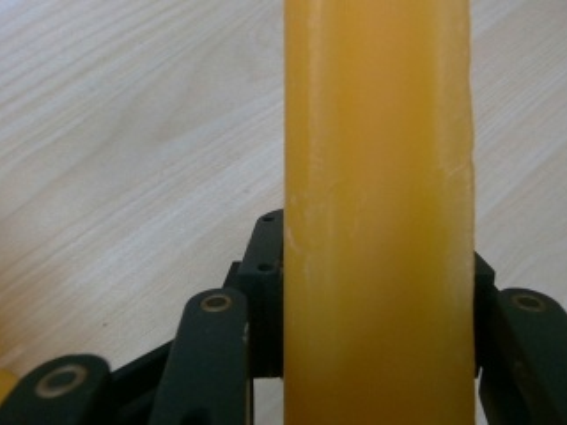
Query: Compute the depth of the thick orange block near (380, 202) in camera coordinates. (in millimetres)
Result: 63 mm.
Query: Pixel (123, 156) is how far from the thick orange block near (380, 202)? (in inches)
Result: 6.4 in.
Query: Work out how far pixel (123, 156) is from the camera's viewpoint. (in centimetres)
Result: 19.3 cm.
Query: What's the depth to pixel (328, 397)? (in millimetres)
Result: 64 mm.
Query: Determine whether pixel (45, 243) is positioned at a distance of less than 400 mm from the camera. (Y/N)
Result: Y.
